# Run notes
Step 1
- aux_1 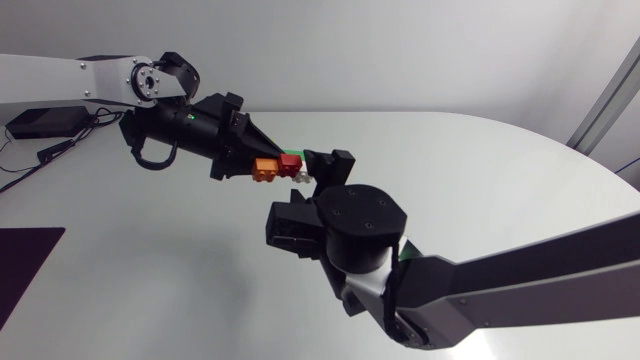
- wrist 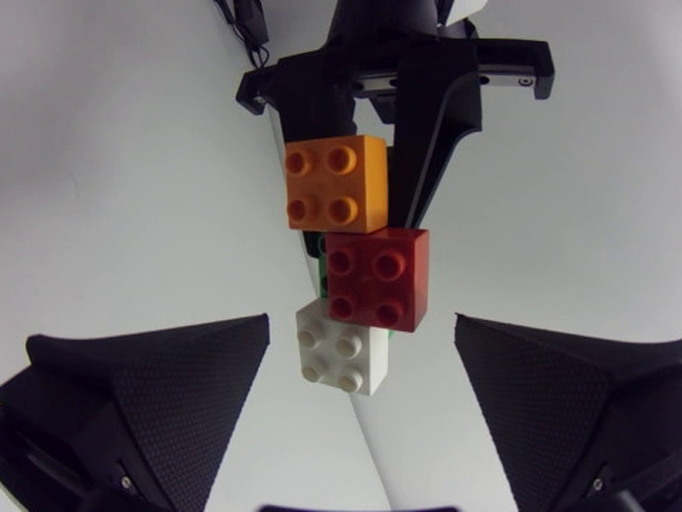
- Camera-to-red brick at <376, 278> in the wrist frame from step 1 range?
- Close to 10.4 cm.
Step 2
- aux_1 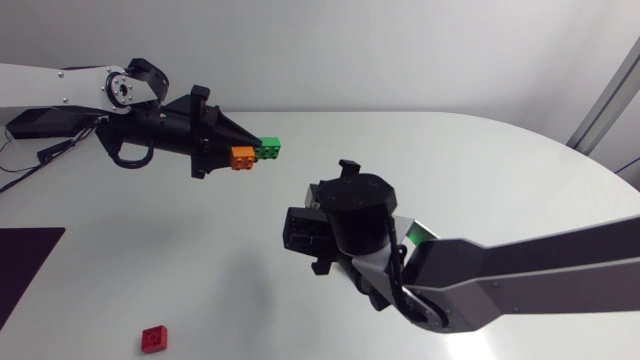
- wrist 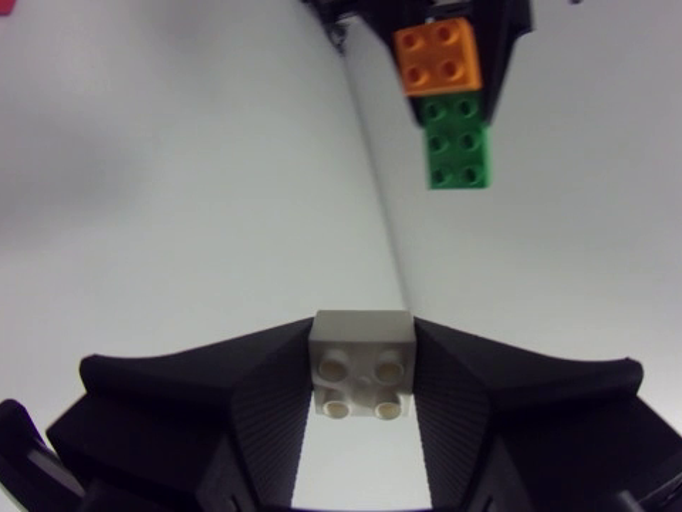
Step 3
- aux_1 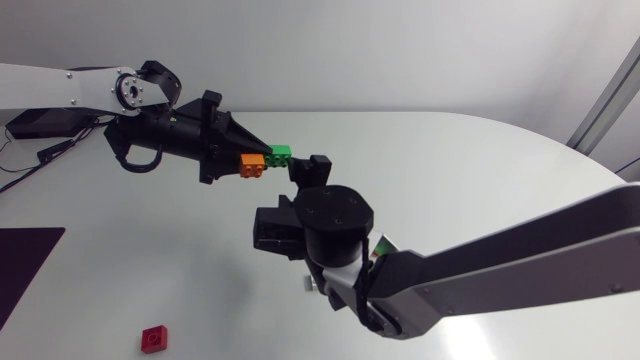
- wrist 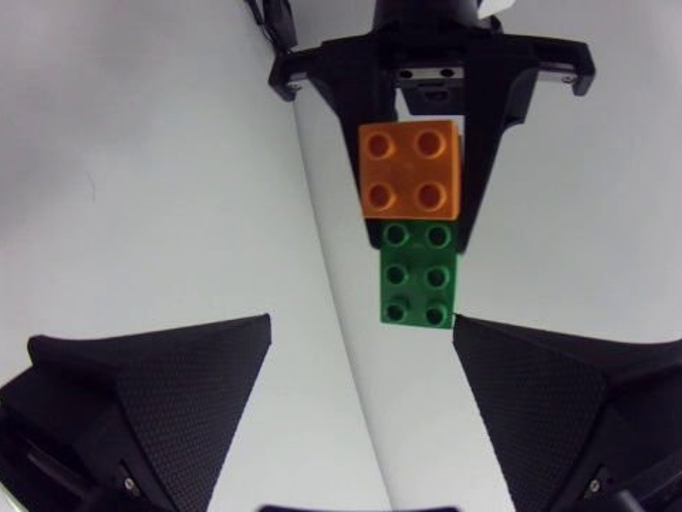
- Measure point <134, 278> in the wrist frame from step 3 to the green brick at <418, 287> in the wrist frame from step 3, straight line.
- Estimated: 21.3 cm.
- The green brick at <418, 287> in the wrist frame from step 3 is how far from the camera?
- Maybe 12.5 cm.
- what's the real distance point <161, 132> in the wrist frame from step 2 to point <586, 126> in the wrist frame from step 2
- The distance is about 74.8 cm.
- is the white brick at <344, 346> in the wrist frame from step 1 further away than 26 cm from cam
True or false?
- False
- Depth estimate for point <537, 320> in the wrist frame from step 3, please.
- Maybe 58.4 cm.
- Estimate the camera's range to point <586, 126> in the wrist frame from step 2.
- 50.2 cm from the camera.
